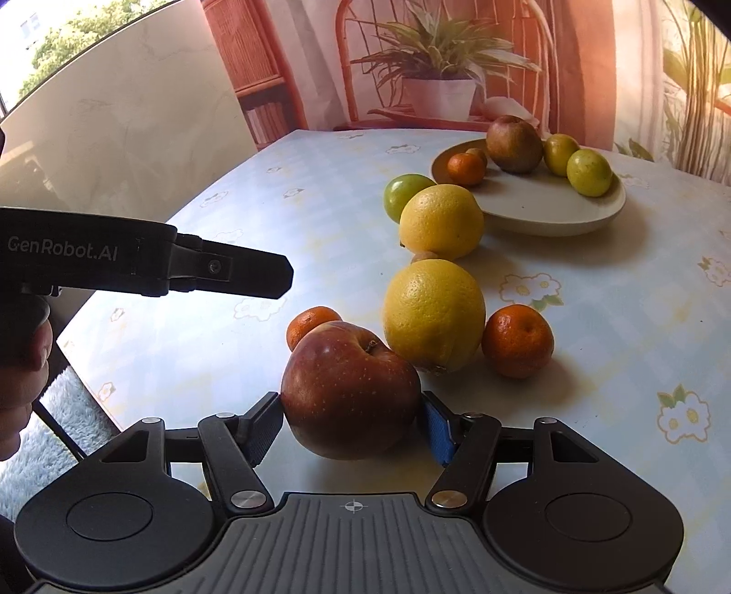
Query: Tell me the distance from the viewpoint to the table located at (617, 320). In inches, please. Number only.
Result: 6.8
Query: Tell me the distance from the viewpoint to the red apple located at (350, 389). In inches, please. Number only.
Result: 4.6
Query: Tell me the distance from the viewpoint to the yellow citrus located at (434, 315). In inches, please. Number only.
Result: 6.0
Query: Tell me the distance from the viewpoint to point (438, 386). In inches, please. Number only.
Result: 7.1
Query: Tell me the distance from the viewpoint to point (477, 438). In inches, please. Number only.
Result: 3.2
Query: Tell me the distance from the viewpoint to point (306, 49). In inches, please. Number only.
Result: 21.2
